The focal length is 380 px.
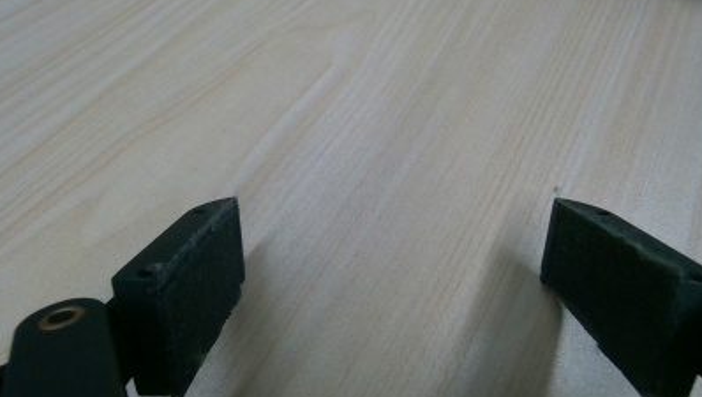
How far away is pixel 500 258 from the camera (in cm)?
10.4

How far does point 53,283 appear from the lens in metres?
0.103

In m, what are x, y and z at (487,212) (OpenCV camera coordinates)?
(0.040, 0.004, 0.110)

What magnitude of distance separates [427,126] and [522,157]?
3.1cm

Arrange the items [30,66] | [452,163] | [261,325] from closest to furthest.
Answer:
1. [261,325]
2. [452,163]
3. [30,66]

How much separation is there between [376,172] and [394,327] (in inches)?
1.80

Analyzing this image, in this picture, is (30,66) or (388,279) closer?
(388,279)

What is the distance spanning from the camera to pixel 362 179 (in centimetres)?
11.6

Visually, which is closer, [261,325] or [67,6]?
[261,325]

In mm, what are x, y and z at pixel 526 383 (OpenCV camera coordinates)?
(42, 44, 89)

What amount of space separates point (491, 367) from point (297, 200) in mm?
67

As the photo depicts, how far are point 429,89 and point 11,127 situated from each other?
140 millimetres

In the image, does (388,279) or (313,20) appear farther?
(313,20)

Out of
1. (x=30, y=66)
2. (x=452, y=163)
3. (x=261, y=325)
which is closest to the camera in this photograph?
(x=261, y=325)

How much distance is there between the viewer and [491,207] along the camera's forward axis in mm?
111

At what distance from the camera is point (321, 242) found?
10.7 cm

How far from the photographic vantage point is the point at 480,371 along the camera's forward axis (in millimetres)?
91

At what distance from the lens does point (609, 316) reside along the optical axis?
7.1 centimetres

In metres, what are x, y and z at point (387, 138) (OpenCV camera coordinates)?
(0.012, -0.019, 0.123)

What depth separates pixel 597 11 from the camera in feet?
0.494

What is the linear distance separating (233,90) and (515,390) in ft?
0.404

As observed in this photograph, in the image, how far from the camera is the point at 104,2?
15.8 cm

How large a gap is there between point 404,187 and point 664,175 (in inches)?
3.17
